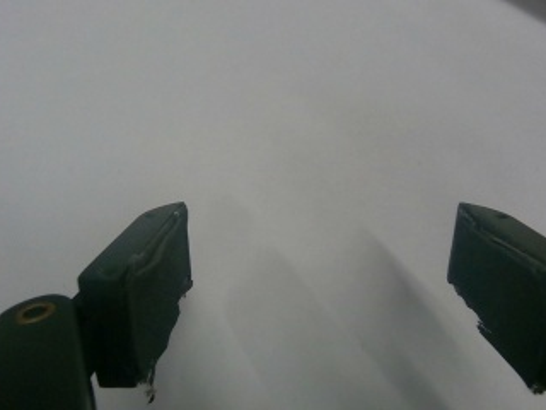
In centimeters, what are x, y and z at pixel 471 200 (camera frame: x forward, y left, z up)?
(14.2, -7.8, 0.2)

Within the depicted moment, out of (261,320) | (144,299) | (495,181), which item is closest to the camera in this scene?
(144,299)

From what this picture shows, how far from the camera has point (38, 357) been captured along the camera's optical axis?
0.057 m

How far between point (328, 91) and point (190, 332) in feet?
0.375

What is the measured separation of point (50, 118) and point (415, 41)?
171 mm

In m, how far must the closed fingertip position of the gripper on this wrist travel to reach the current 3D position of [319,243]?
0.023

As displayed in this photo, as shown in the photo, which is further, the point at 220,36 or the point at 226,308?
the point at 220,36

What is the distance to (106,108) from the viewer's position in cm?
16.0

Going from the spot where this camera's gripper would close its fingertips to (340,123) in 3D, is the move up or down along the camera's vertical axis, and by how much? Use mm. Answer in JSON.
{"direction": "up", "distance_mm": 43}

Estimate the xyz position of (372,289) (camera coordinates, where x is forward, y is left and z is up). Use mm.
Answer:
(128, -35, -29)

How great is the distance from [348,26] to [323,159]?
81 mm

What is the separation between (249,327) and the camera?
0.124m

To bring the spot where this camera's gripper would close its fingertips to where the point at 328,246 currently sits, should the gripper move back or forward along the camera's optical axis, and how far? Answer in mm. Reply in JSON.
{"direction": "forward", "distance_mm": 22}

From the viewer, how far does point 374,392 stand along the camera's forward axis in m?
0.116

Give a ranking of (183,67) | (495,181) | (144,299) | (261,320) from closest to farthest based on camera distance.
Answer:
1. (144,299)
2. (261,320)
3. (495,181)
4. (183,67)

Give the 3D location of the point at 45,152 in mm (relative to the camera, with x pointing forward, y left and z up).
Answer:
(151, 91, 21)

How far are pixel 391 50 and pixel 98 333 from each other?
17.1 centimetres

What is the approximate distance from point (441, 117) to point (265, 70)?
0.266 ft

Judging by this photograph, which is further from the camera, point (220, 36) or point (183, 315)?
point (220, 36)

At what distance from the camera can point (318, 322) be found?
0.406 ft

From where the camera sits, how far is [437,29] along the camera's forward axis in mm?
184

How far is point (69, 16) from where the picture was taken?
0.185 meters

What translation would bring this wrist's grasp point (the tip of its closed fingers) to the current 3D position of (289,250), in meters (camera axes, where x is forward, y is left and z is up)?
(0.022, 0.007, -0.008)

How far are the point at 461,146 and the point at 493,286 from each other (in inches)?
3.58

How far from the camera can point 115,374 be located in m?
0.071

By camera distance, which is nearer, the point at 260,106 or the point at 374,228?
the point at 374,228

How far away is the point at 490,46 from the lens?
17.9 centimetres
